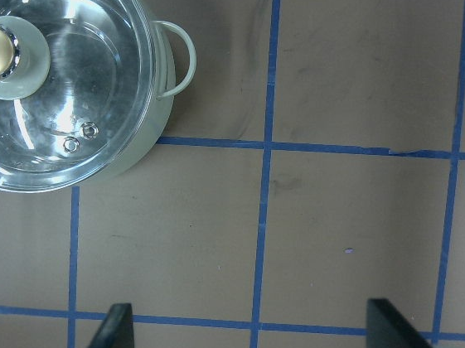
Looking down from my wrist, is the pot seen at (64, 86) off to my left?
Yes.
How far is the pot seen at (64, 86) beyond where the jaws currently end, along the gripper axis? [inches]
8.5in.
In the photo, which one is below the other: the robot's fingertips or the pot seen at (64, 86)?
The robot's fingertips.
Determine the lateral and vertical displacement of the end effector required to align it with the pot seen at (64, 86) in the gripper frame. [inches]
6.3in left, then 4.6in up.
